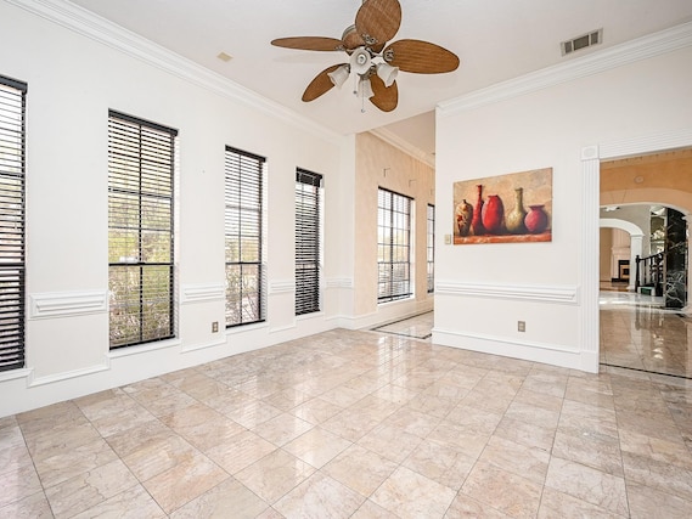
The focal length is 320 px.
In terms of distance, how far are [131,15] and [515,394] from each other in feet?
16.4

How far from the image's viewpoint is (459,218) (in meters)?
4.56

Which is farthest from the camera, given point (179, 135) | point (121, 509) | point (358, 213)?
point (358, 213)

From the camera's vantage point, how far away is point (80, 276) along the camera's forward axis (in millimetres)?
2935

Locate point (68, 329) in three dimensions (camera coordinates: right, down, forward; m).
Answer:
(-2.49, 0.63, 2.87)

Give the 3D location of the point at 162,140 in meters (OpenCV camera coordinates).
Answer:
(-2.03, -1.31, 3.55)

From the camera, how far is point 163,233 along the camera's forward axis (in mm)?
3541

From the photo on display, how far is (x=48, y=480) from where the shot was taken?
182 cm

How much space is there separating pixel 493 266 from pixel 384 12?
3.25m

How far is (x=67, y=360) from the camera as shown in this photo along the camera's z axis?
286cm

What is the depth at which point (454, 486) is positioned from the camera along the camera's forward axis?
1.81 m

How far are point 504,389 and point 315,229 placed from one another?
3.58m

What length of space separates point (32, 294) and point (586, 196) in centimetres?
555

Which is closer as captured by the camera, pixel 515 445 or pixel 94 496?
pixel 94 496

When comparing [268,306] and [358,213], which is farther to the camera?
[358,213]

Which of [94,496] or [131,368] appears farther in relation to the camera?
[131,368]

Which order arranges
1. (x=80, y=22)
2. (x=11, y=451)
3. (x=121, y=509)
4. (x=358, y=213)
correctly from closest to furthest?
(x=121, y=509) < (x=11, y=451) < (x=80, y=22) < (x=358, y=213)

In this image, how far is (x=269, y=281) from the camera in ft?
15.1

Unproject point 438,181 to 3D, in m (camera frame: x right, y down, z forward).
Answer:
(1.36, -1.15, 4.80)

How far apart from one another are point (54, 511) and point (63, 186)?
2499 mm

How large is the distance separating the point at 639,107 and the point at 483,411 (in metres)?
3.56

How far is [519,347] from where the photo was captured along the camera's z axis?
4132mm

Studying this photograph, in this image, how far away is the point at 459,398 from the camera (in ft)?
9.72
